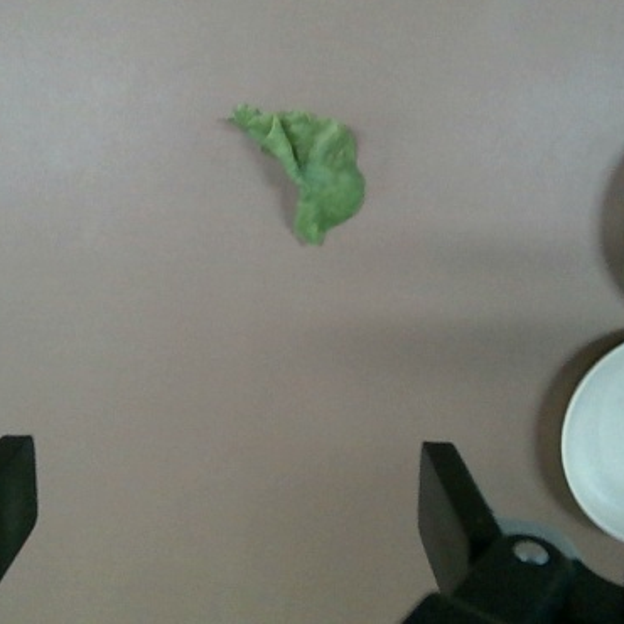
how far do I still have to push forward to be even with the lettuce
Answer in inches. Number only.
14.8

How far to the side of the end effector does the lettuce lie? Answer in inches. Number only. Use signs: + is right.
+1.7

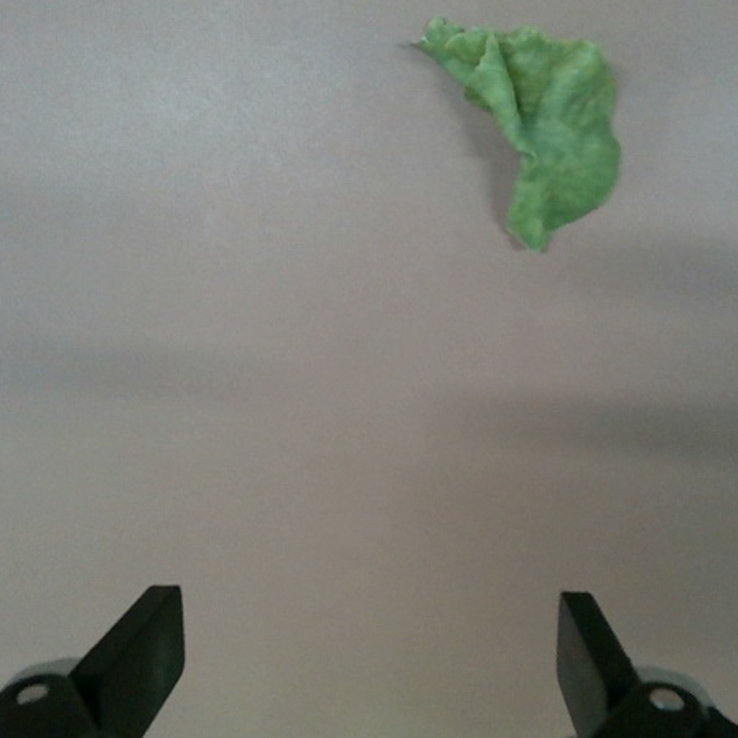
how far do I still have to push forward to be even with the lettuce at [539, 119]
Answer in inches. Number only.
7.0

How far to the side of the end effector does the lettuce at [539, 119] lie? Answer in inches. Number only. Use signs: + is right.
+3.0

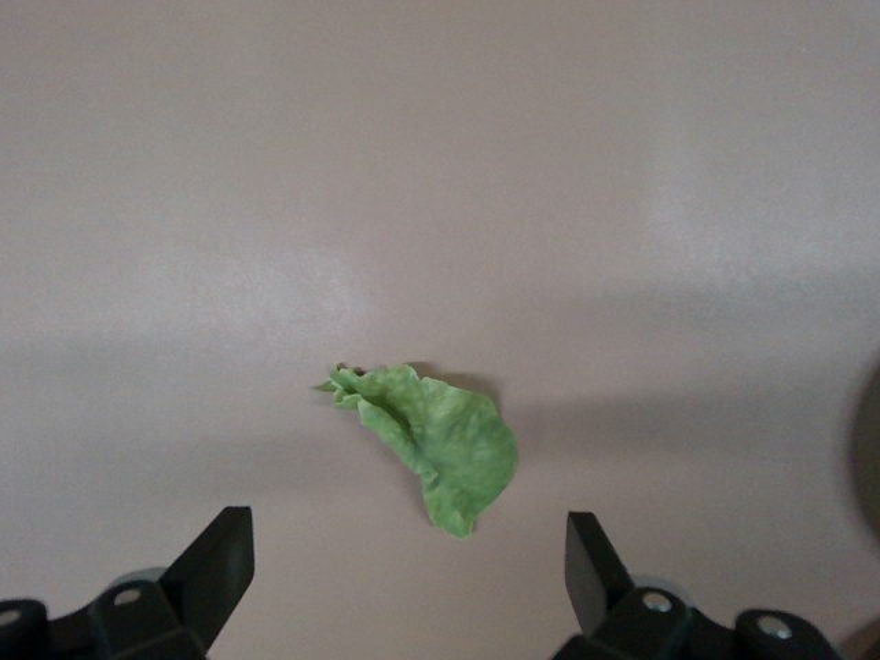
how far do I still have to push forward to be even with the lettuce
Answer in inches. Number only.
6.0

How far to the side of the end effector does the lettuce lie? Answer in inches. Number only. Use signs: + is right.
+0.2

